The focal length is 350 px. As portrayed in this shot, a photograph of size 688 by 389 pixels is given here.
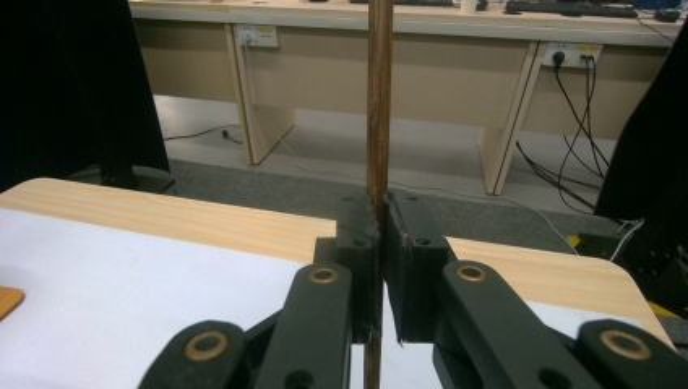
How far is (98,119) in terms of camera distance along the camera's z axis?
1374 mm

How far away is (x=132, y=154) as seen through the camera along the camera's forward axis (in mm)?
1485

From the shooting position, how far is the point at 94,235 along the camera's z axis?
39.0cm

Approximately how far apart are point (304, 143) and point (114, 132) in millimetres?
968

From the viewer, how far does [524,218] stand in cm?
151.4

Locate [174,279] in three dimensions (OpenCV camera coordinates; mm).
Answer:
(-164, 82, 339)

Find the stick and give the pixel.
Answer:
(377, 98)

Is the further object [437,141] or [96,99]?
[437,141]

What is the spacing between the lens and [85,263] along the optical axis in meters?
0.355

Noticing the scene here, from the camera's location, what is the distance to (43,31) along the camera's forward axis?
3.821ft

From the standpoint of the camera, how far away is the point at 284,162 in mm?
1889

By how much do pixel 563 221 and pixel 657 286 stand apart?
0.384m

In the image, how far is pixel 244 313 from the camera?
1.006 feet

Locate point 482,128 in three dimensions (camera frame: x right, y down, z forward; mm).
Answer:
(815, -389, 2072)

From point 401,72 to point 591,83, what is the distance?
2.265 ft

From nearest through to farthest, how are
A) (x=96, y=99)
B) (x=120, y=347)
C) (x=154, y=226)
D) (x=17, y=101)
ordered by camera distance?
1. (x=120, y=347)
2. (x=154, y=226)
3. (x=17, y=101)
4. (x=96, y=99)

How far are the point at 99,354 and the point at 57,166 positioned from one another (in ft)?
4.757

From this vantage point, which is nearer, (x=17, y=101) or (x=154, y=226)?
(x=154, y=226)
